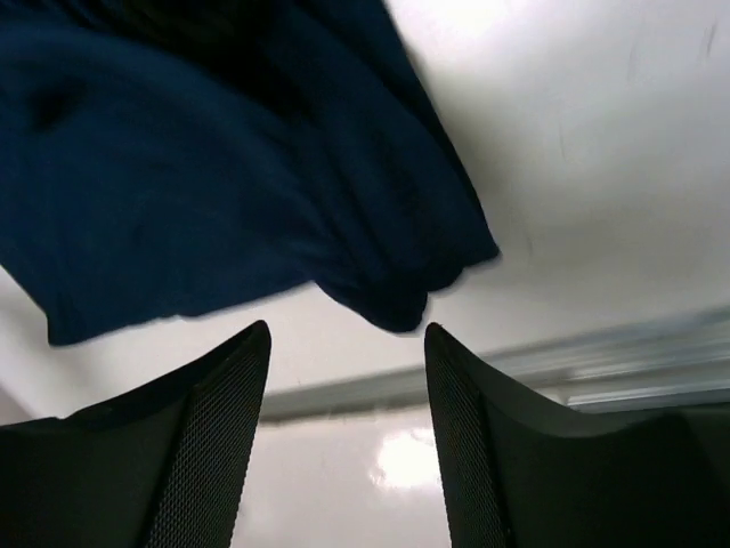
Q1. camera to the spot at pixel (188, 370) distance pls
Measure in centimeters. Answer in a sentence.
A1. The z-distance from the camera to the spot at pixel (188, 370) is 9.9cm.

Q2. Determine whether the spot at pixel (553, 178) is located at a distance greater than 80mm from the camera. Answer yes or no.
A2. Yes

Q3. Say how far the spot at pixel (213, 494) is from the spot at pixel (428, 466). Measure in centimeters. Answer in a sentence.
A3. Measured in 3D, the distance from the spot at pixel (213, 494) to the spot at pixel (428, 466) is 25.8cm.

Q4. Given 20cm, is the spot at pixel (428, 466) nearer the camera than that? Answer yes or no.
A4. No

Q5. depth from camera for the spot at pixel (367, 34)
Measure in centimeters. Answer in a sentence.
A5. In this image, the depth of the spot at pixel (367, 34) is roughly 17.9cm.

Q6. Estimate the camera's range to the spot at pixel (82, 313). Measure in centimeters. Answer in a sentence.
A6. In this image, the depth of the spot at pixel (82, 313) is roughly 40.3cm.

